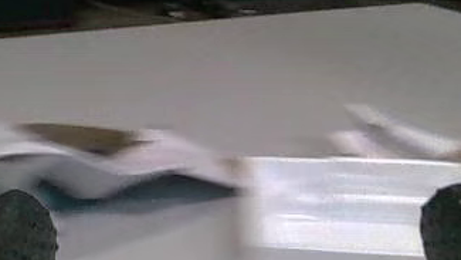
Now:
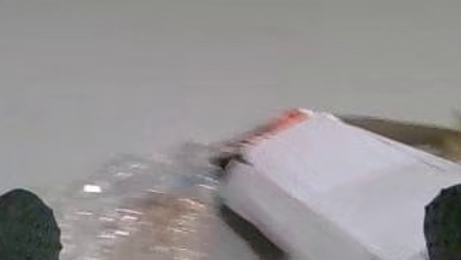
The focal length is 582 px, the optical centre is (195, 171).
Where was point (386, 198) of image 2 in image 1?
out of view
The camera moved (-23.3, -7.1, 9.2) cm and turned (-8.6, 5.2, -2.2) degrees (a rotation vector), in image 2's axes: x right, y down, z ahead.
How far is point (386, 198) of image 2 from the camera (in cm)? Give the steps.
Match in image 1: out of view, so can't triangulate
Depth by eye ≈ 21.7 cm
